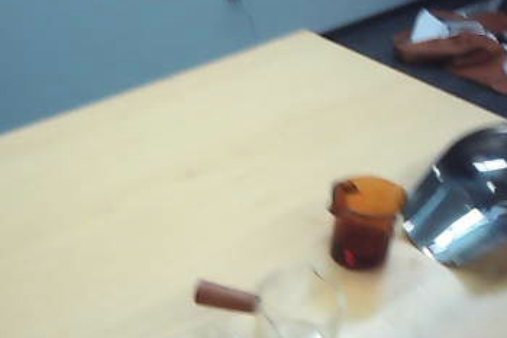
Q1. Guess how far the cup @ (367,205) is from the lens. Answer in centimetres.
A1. The photo places the cup @ (367,205) at a depth of 52 centimeters.

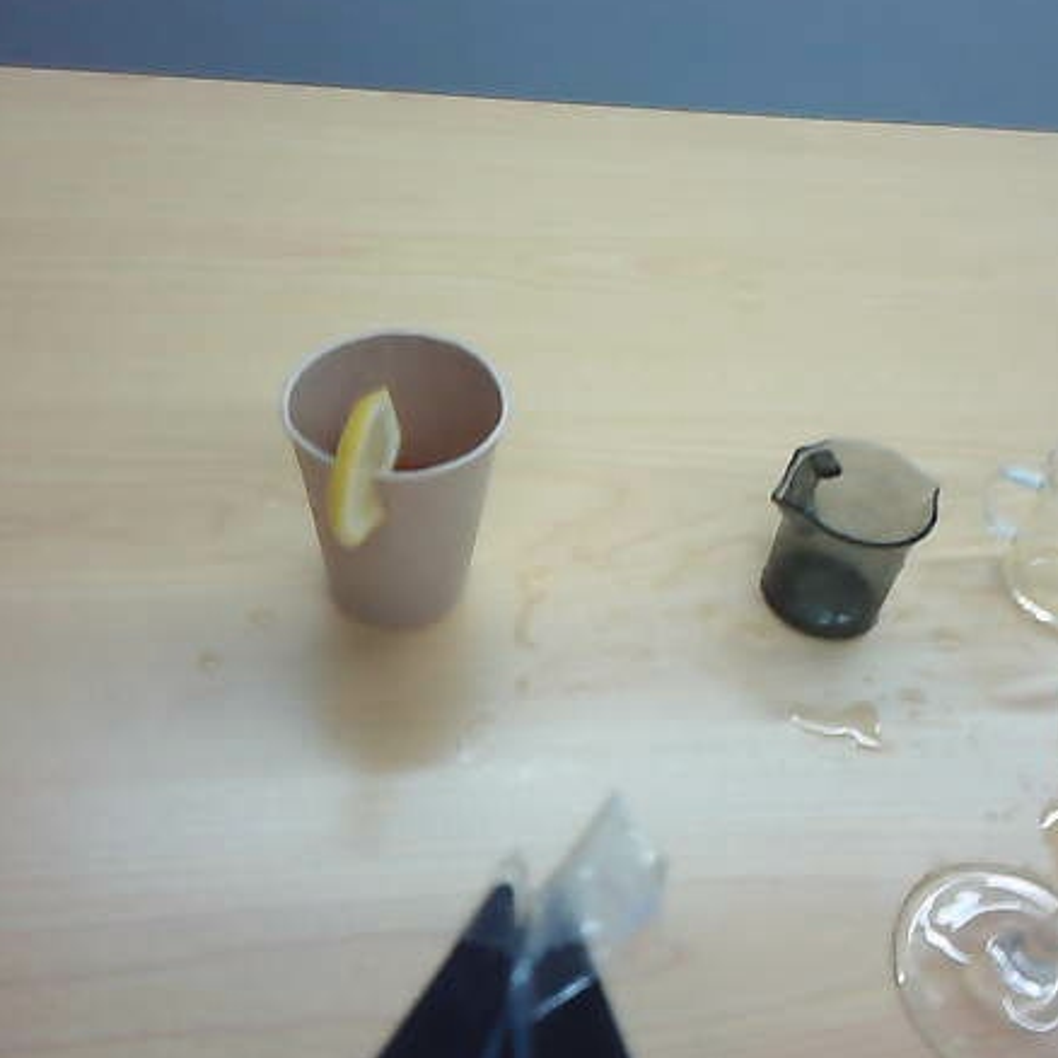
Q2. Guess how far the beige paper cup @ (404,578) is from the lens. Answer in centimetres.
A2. The photo places the beige paper cup @ (404,578) at a depth of 39 centimeters.

